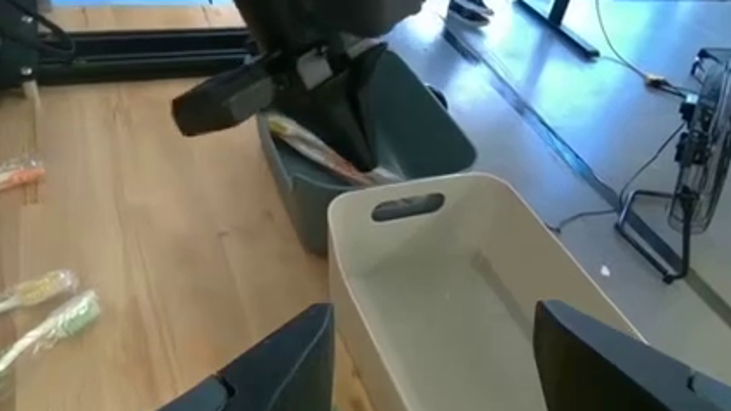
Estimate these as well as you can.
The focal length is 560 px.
Tell me the gap between the fingertips and the blue-grey bin at [397, 128]. Measure in cm. 43.5
